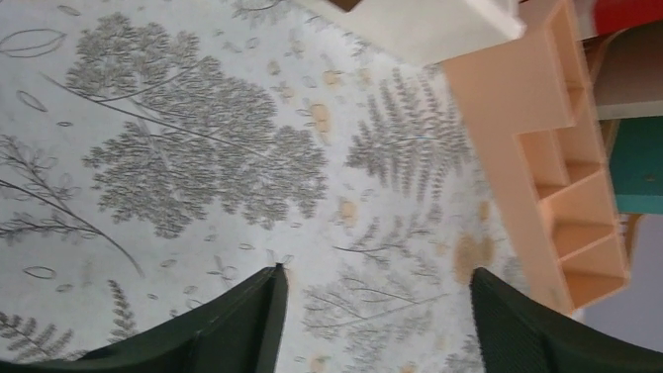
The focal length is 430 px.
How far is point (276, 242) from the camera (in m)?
0.223
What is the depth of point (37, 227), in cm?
14.6
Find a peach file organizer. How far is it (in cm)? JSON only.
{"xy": [520, 84], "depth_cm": 32.6}
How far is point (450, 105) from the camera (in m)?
0.361
